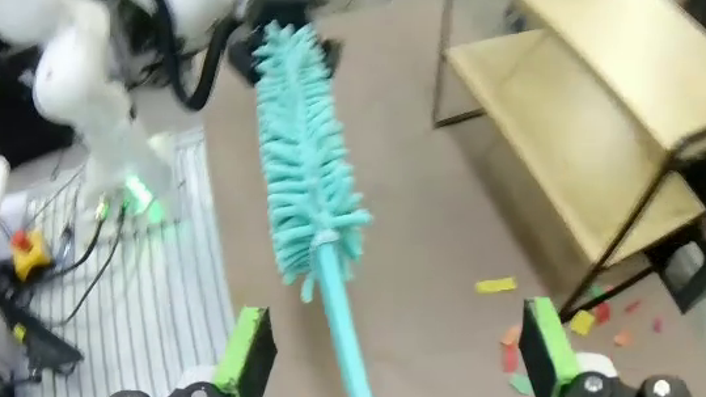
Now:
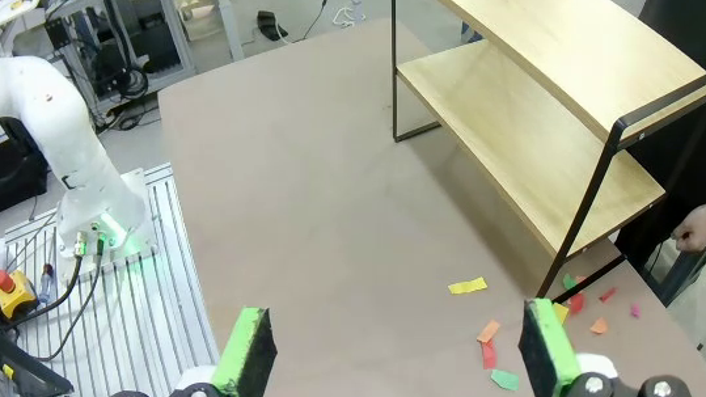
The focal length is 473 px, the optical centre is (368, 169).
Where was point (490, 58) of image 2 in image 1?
[541, 51]
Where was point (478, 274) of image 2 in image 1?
[508, 274]
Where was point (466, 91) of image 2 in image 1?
[514, 83]
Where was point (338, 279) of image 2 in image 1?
[364, 266]
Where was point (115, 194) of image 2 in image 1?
[141, 159]
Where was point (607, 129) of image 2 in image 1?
[664, 147]
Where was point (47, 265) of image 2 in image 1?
[67, 226]
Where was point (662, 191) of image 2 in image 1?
[702, 208]
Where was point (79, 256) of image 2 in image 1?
[100, 219]
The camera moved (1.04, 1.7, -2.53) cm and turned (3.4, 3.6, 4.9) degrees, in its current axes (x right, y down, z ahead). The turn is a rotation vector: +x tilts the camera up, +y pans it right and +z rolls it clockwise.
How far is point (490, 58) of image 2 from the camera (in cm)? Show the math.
Match in image 1: (541, 51)
Lens distortion: too large to triangulate
Depth ≈ 73.4 cm
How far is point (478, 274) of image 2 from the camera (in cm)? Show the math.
Match in image 1: (508, 274)
Lens distortion: too large to triangulate
Depth ≈ 65.5 cm
